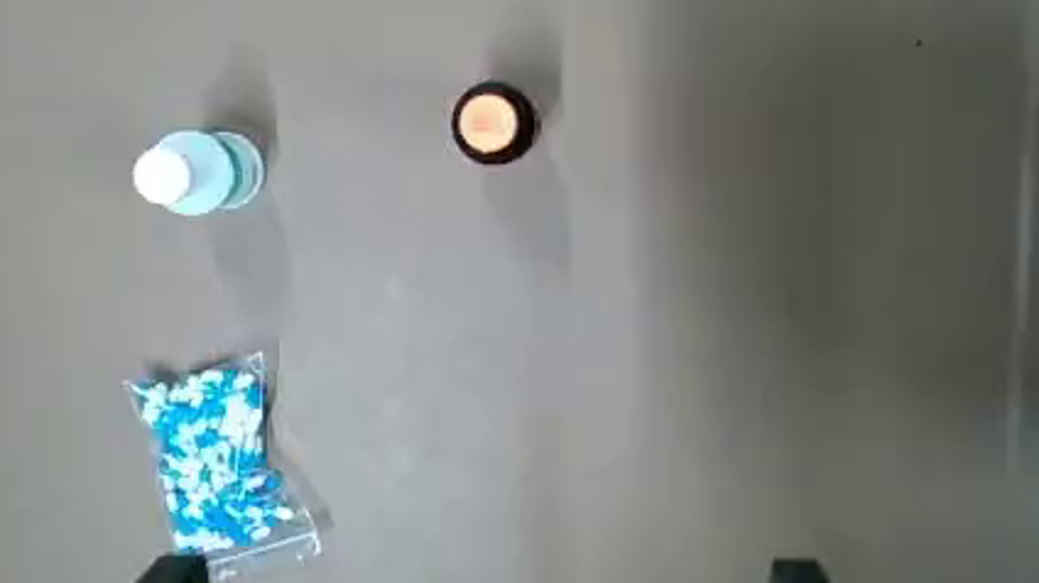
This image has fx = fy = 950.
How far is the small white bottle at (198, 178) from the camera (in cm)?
50.4
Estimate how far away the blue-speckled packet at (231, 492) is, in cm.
61.9
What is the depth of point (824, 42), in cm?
56.2
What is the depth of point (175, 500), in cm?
60.1
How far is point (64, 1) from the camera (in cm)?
56.9
